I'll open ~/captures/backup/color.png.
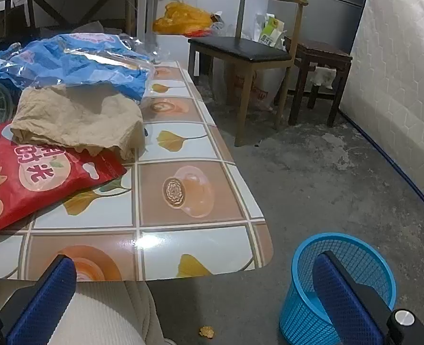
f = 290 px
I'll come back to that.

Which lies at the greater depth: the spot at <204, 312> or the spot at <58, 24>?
Farther: the spot at <58, 24>
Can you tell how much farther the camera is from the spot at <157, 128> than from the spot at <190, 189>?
Around 90 mm, I think.
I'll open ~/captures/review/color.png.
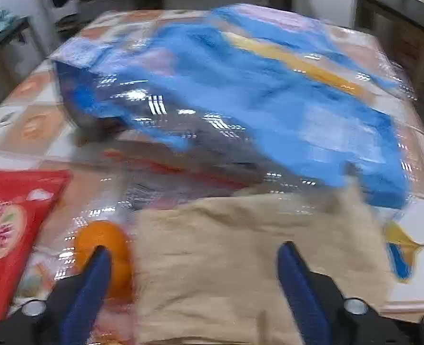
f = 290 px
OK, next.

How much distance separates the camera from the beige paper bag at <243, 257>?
Its depth is about 163 mm.
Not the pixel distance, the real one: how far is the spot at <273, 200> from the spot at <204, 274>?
58 mm or so.
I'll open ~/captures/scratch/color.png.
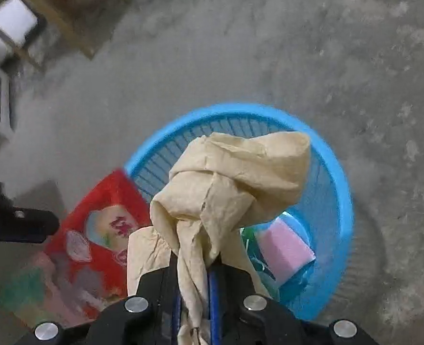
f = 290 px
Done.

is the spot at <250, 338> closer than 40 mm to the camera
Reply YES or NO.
NO
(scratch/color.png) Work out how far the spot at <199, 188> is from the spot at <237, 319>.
They're about 48 mm apart.
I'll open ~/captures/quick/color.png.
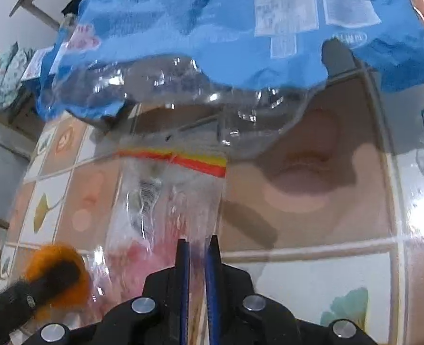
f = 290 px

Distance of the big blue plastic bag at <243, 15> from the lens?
It's about 123 mm away.
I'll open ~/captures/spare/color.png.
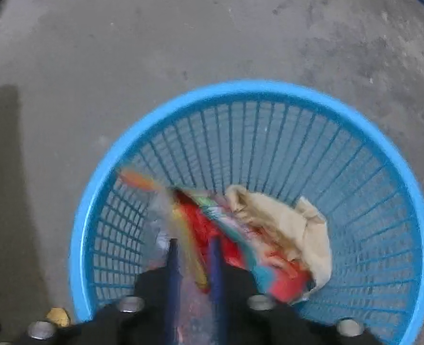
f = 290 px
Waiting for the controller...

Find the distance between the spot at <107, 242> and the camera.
Approximately 183 mm.
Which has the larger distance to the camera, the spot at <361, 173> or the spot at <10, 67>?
The spot at <10, 67> is the more distant one.
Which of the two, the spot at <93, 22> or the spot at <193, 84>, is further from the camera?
Probably the spot at <93, 22>.
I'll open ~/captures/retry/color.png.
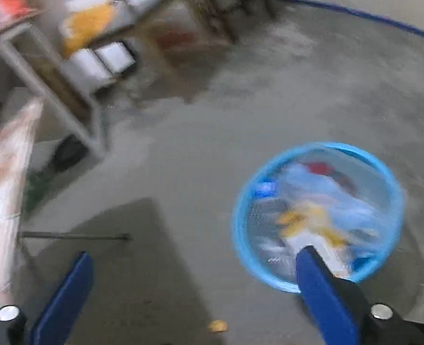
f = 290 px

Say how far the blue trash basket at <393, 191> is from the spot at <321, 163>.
approx 116 mm
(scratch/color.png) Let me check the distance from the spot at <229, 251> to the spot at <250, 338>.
Approximately 44 mm.
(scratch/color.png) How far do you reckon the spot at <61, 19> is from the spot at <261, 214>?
They're about 937 mm apart.
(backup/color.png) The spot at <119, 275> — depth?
Maybe 215 mm.
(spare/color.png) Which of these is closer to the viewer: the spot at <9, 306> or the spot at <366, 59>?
The spot at <9, 306> sits closer.
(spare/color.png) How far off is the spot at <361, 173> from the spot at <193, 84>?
Estimated: 343 mm.
